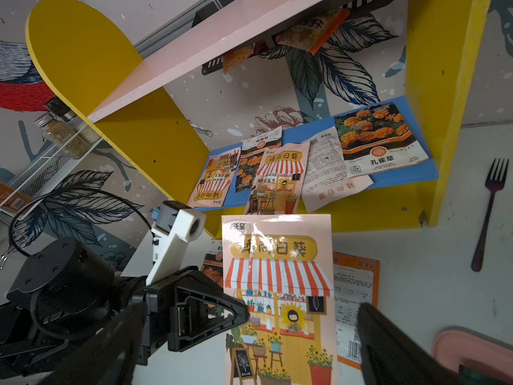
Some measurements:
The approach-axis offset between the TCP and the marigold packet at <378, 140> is 323 mm.
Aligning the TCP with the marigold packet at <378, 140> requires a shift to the right.
